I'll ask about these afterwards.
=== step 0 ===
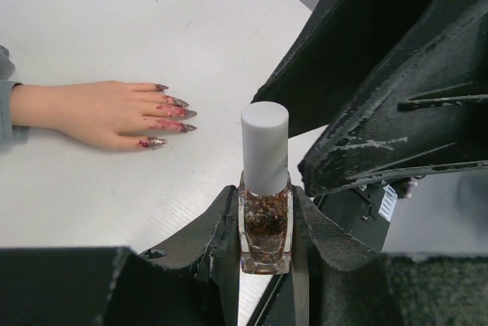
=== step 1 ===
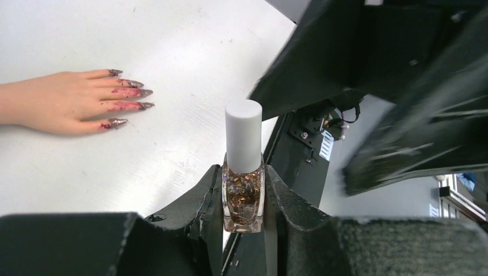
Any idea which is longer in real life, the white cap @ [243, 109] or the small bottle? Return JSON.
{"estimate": "small bottle"}
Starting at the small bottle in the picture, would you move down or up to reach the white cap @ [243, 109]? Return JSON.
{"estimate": "up"}
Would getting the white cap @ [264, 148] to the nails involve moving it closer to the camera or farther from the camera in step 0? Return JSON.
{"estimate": "farther"}
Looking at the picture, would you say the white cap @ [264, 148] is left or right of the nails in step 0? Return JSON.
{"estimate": "right"}
